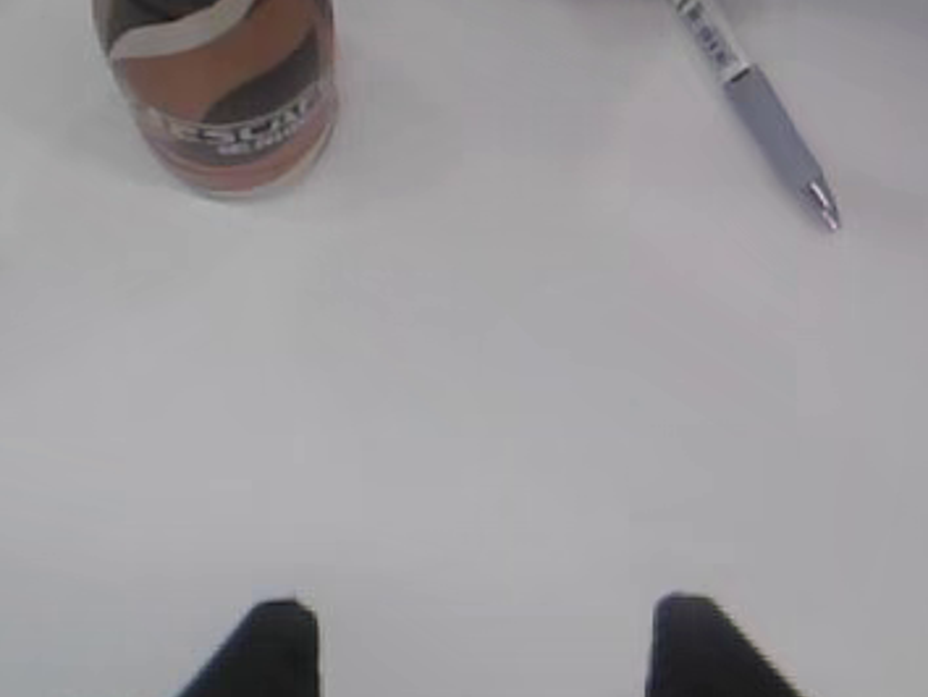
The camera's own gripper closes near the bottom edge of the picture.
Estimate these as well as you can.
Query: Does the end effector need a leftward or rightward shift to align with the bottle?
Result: Going by the photo, left.
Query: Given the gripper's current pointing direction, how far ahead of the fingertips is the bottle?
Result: About 18.5 cm, forward only.
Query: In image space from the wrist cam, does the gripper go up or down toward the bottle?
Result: Up, in its own frame.
